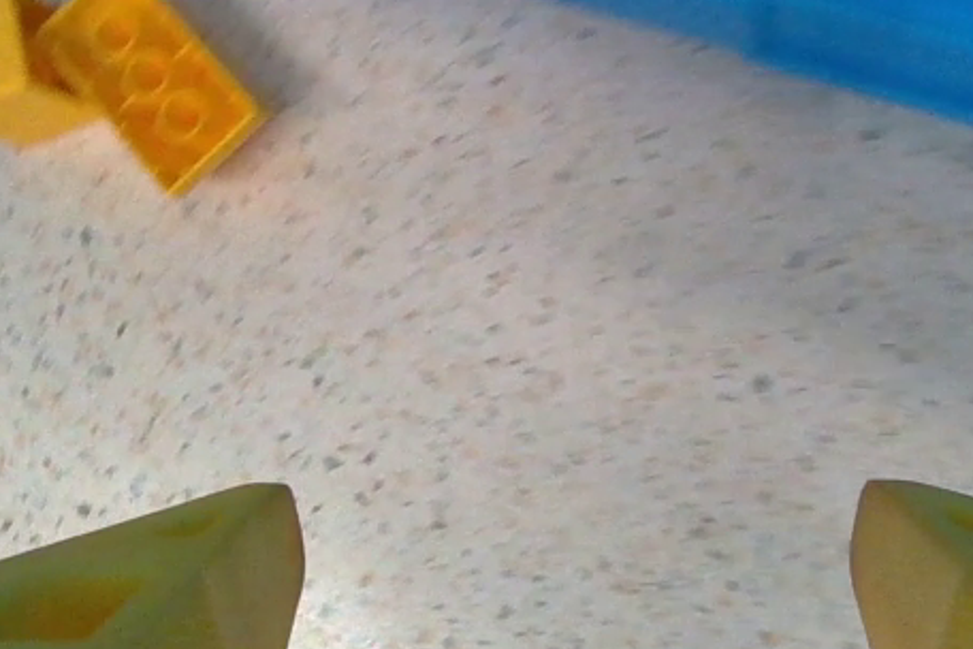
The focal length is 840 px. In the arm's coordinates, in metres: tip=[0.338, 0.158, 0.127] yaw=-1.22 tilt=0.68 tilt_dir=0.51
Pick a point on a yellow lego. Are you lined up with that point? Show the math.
Yellow lego: at (120, 45)
Where the gripper would land, going straight down: (631, 456)
Error right in the picture ~ -0.134 m
Error up in the picture ~ 0.106 m
Picture right, in the arm's axes = (cos(yaw), sin(yaw)) = (cos(-1.22), sin(-1.22)) = (0.344, -0.939)
Picture up, in the arm's axes = (-sin(yaw), cos(yaw)) = (0.939, 0.344)
Move = error right * picture right + error up * picture up = -0.134 * (0.344, -0.939) + 0.106 * (0.939, 0.344) = (0.053, 0.162) m
Goal = tip + move = (0.338, 0.158) + (0.053, 0.162) = (0.391, 0.320) m
Length of the move = sqrt(0.053**2 + 0.162**2) = 0.170 m
Lined up (within 0.02 m)? 0.170 >= 0.02, so no
